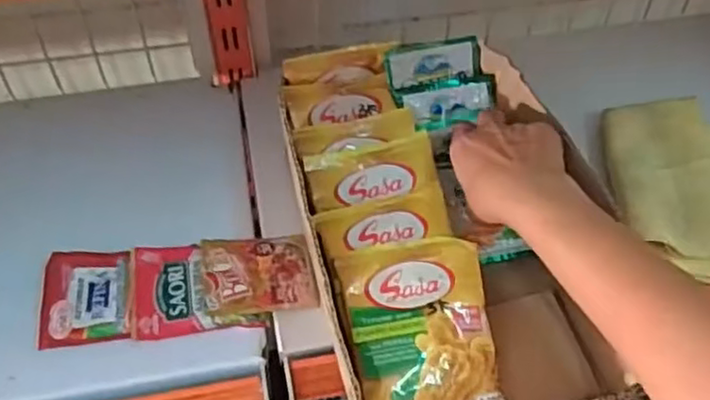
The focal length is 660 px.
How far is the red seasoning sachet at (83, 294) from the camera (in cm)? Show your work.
Edge pixels: (83, 251), (83, 344)
True span ≈ 7.1 cm
Apparent span = 344 - 251 = 93 px
Distance = focal length * true span / apparent span = 660 * 7.1 / 93 = 50.4 cm
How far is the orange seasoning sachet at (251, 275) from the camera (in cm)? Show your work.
Edge pixels: (202, 278), (312, 271)
True span ≈ 8.7 cm
Apparent span = sqrt((312 - 202)^2 + (278 - 271)^2) = 110 px
Distance = focal length * true span / apparent span = 660 * 8.7 / 110 = 52.2 cm
